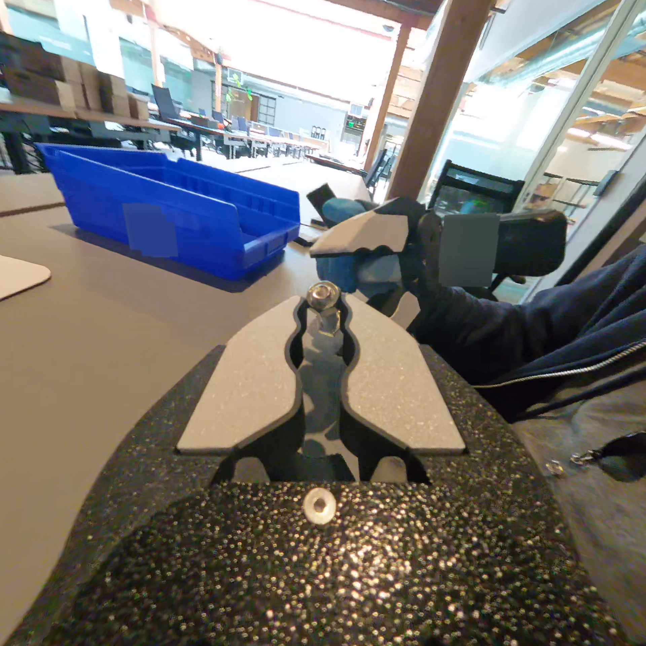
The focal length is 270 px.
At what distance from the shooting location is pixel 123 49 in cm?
466.9

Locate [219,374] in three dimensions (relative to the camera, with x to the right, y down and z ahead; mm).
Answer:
(-31, 16, 81)

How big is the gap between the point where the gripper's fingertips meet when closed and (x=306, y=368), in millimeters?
136

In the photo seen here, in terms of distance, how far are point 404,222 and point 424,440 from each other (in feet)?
0.59

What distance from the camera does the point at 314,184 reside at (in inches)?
54.26

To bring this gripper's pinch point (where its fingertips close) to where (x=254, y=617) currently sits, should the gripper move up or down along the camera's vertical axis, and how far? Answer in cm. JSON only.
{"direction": "down", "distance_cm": 5.2}

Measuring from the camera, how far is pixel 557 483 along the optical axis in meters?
0.21

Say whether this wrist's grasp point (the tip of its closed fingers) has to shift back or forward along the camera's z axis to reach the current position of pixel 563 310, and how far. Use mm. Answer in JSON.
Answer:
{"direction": "forward", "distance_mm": 193}

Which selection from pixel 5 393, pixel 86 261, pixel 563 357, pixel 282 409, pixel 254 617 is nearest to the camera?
pixel 254 617

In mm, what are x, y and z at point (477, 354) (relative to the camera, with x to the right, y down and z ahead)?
(204, 42, 359)

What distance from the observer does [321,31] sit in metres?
4.97

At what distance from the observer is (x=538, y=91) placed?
9.712 feet

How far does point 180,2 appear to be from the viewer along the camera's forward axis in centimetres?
465.4

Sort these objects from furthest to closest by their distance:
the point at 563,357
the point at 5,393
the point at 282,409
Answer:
the point at 563,357 → the point at 5,393 → the point at 282,409

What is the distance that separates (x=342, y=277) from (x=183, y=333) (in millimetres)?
165

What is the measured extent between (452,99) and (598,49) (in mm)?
1786

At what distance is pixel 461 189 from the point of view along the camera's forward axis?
148.2 cm

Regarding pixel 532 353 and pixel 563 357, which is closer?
pixel 563 357

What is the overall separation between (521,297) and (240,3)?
6.68 metres

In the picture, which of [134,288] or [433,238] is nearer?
[433,238]

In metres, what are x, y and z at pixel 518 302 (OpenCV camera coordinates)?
(1.970, -0.208, 2.725)

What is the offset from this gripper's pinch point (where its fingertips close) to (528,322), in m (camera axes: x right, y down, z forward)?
(0.274, 0.011, 0.218)

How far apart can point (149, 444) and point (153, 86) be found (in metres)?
5.24

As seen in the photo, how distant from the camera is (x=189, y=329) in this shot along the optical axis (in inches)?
10.79

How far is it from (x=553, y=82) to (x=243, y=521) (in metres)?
4.87

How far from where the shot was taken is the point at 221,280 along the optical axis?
0.37 meters

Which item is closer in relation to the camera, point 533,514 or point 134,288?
point 533,514
